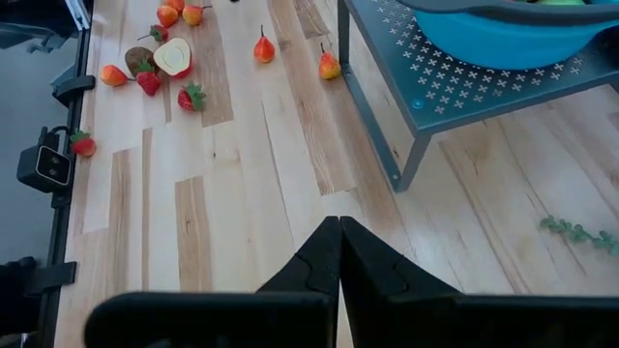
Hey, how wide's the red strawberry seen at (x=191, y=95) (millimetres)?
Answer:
33 mm.
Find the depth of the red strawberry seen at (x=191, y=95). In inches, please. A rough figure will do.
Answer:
17 in.
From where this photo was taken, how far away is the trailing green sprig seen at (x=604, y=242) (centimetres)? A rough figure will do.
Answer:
31 cm.
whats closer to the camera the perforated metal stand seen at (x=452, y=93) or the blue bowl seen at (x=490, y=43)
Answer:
The blue bowl.
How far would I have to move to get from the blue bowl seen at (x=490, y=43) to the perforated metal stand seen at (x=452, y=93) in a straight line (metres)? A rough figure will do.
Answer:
0.04 m.
